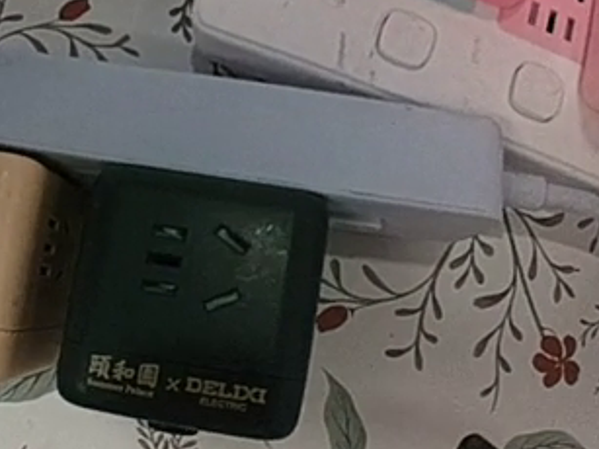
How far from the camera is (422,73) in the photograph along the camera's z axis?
18.2 cm

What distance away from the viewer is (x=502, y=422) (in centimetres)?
20.6

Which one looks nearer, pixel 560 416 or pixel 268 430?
pixel 268 430

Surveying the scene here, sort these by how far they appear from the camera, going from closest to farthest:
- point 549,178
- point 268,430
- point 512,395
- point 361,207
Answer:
point 268,430 → point 361,207 → point 549,178 → point 512,395

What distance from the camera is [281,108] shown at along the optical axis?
160 mm

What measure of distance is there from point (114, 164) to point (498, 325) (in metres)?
0.130

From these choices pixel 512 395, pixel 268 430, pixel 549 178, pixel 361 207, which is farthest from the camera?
pixel 512 395

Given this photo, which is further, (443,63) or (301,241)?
(443,63)

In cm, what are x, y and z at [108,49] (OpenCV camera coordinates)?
(-6.2, -5.7, 20.7)

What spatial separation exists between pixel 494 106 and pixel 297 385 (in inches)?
3.75

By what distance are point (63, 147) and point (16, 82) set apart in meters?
0.022

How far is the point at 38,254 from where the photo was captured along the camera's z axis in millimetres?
157

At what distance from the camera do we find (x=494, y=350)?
0.208m

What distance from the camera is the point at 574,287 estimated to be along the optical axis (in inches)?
8.32

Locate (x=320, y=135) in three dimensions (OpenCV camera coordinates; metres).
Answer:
(0.005, -0.021, 0.160)

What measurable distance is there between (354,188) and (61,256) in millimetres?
80

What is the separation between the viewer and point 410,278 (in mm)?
208

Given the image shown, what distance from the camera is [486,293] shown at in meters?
0.209

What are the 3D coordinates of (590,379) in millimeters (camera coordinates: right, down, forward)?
(99, 53, 209)

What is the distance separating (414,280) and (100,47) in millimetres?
127

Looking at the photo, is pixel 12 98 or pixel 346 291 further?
pixel 346 291

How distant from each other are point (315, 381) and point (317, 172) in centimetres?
7.6

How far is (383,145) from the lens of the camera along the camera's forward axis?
16.1cm
